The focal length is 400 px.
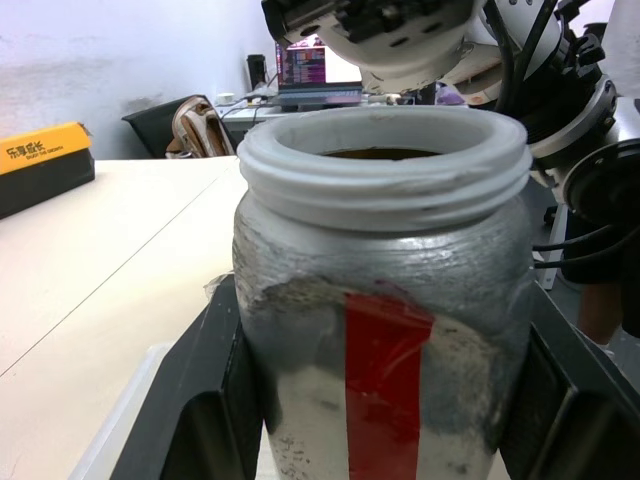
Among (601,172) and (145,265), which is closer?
(601,172)

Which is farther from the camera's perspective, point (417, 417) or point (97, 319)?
point (97, 319)

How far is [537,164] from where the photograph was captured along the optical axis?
251mm

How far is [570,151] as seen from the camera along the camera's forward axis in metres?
0.238

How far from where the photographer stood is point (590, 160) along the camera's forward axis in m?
0.236

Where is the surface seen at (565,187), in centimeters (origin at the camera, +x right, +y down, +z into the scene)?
(15.7, -3.3, 25.2)

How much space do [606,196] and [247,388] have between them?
0.263m

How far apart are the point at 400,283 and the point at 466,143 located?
0.029 meters

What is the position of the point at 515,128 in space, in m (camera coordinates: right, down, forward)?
(0.031, -0.018, 0.063)

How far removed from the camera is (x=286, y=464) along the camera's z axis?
7.6 cm

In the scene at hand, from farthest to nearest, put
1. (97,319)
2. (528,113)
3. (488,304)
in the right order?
1. (97,319)
2. (528,113)
3. (488,304)

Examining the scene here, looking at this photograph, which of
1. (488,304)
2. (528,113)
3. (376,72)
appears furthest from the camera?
(528,113)

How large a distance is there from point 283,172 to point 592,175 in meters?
0.252

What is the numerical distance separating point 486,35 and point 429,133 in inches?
6.40

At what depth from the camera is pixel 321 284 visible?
55 millimetres

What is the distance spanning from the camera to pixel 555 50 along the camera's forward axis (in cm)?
21.0

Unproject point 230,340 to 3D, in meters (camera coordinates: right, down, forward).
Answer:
(-0.015, 0.017, 0.064)

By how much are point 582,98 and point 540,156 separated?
3.8 centimetres

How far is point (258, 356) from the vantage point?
0.065m

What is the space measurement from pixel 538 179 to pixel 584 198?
32mm

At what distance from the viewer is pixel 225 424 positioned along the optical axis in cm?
6.1

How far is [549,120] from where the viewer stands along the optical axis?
0.229 meters

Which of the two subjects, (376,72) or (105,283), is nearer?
(376,72)
